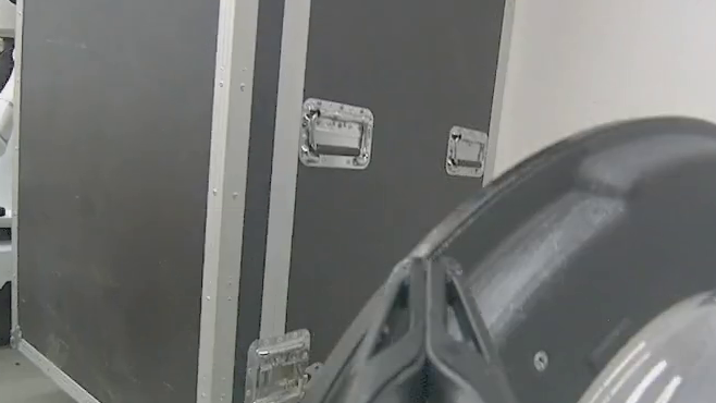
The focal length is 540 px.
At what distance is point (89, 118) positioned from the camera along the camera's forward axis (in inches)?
40.06

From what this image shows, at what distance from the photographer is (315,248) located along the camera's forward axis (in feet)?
2.927

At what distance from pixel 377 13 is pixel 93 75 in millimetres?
505

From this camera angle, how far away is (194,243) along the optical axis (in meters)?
0.794

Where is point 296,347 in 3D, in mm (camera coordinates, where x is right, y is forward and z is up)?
(-104, 902, -248)

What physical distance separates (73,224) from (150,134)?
34.5 cm

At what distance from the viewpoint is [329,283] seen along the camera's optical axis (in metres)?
0.930

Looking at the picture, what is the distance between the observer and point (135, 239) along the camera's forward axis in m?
0.915

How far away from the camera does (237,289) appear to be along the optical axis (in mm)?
793

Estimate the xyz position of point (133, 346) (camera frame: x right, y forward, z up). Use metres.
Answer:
(-0.380, 0.941, -0.249)

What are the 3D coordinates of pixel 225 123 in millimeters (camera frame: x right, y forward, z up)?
(-171, 731, 99)

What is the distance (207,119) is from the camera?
75.7 centimetres

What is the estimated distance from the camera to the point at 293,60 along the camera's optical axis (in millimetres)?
790

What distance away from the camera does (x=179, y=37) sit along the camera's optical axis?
0.798 m

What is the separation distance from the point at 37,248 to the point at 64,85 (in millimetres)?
366
